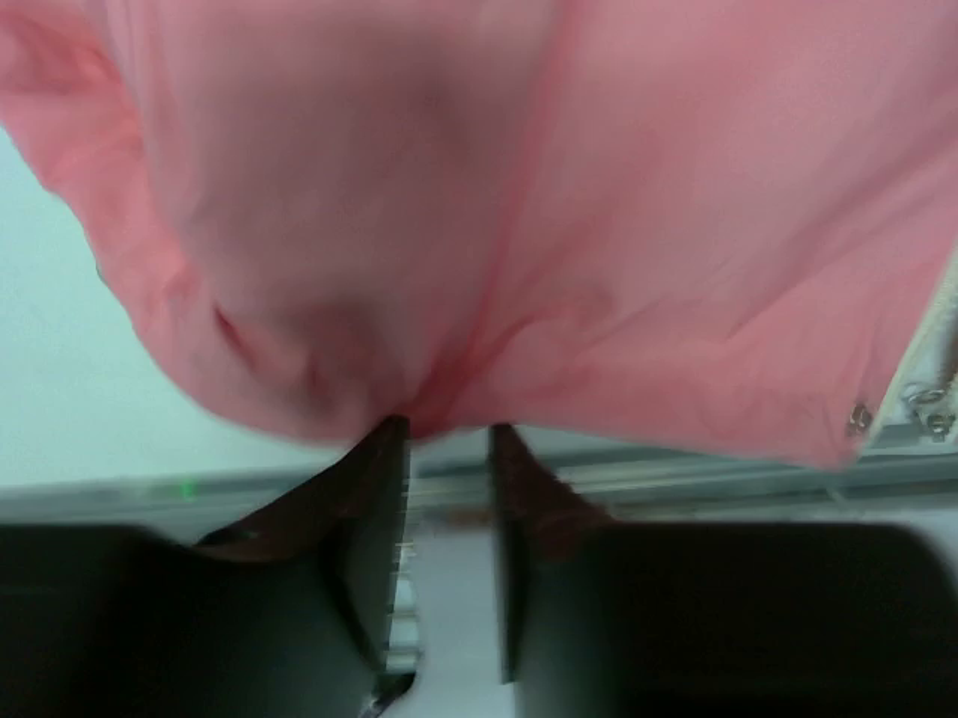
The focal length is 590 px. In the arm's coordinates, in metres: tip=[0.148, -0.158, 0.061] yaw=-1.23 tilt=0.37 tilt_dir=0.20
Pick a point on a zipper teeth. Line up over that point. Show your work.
Zipper teeth: pixel (943, 310)
Spot straight below the gripper: (445, 379)
Gap right in the image ≈ 0.150 m
Gap up in the image ≈ 0.016 m
Image right, in the arm's axes = (cos(yaw), sin(yaw)) = (cos(-1.23), sin(-1.23)) = (0.334, -0.942)
Image up, in the arm's axes = (-sin(yaw), cos(yaw)) = (0.942, 0.334)
Move = gap right * image right + gap up * image up = 0.150 * (0.334, -0.942) + 0.016 * (0.942, 0.334) = (0.065, -0.136) m
Target = tip + move = (0.148, -0.158) + (0.065, -0.136) = (0.213, -0.294) m
Distance to move = sqrt(0.065^2 + (-0.136)^2) = 0.151 m
Lined up to begin with (within 0.02 m)? 0.151 >= 0.02, so no
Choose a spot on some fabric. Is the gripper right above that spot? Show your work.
Fabric: pixel (647, 220)
Spot straight below the gripper: (445, 379)
Gap right in the image ≈ 0.056 m
Gap up in the image ≈ 0.044 m
Image right, in the arm's axes = (cos(yaw), sin(yaw)) = (cos(-1.23), sin(-1.23)) = (0.334, -0.942)
Image up, in the arm's axes = (-sin(yaw), cos(yaw)) = (0.942, 0.334)
Move = gap right * image right + gap up * image up = 0.056 * (0.334, -0.942) + 0.044 * (0.942, 0.334) = (0.060, -0.038) m
Target = tip + move = (0.148, -0.158) + (0.060, -0.038) = (0.208, -0.196) m
Distance to move = sqrt(0.060^2 + (-0.038)^2) = 0.071 m
Lined up (within 0.02 m)? 0.071 >= 0.02, so no
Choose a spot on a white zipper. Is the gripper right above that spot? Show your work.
White zipper: pixel (930, 404)
Spot straight below the gripper: (445, 379)
Gap right in the image ≈ 0.175 m
Gap up in the image ≈ -0.029 m
Image right, in the arm's axes = (cos(yaw), sin(yaw)) = (cos(-1.23), sin(-1.23)) = (0.334, -0.942)
Image up, in the arm's axes = (-sin(yaw), cos(yaw)) = (0.942, 0.334)
Move = gap right * image right + gap up * image up = 0.175 * (0.334, -0.942) + (-0.029) * (0.942, 0.334) = (0.031, -0.175) m
Target = tip + move = (0.148, -0.158) + (0.031, -0.175) = (0.179, -0.333) m
Distance to move = sqrt(0.031^2 + (-0.175)^2) = 0.178 m
Lined up (within 0.02 m)? 0.178 >= 0.02, so no
